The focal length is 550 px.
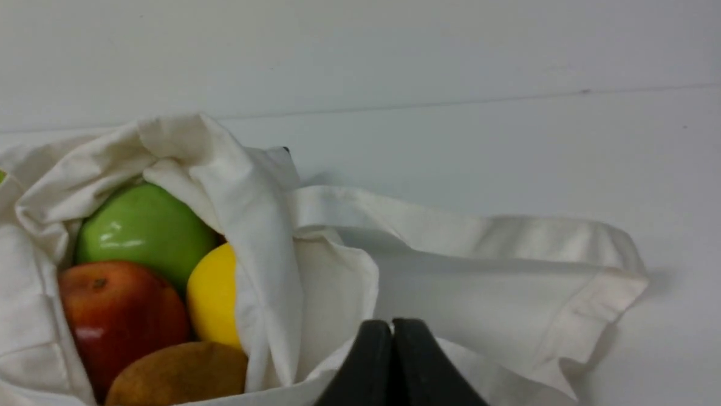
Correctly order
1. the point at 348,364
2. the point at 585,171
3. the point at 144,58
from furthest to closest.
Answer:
the point at 144,58, the point at 585,171, the point at 348,364

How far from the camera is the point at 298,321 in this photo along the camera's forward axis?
0.252 metres

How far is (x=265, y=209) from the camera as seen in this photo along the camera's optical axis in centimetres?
28.0

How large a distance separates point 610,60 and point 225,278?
453 millimetres

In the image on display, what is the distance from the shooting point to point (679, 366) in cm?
28.8

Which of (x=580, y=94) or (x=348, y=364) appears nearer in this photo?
(x=348, y=364)

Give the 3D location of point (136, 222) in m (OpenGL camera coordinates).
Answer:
(-0.126, -0.011, -0.314)

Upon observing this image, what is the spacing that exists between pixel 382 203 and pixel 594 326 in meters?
0.142

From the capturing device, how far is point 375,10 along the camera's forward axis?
530mm

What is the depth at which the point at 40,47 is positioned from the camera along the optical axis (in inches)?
22.29

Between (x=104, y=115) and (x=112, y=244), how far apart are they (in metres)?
0.354

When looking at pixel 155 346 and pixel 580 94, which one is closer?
pixel 155 346

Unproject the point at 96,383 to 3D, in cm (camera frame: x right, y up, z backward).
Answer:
(-11.8, -8.1, -24.8)

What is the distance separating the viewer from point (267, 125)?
0.595 meters

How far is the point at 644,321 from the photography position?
0.317 meters

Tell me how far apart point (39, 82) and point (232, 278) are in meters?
0.433

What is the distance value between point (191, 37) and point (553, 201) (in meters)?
0.377

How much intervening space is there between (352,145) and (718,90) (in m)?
0.377

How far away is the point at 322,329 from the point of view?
27.3 centimetres

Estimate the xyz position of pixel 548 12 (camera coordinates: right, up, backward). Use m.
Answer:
(0.178, 0.181, -0.526)

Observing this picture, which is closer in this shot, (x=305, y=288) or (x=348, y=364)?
(x=348, y=364)

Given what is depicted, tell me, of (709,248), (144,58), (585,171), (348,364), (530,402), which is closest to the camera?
(348,364)

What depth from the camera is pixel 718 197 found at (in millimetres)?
409
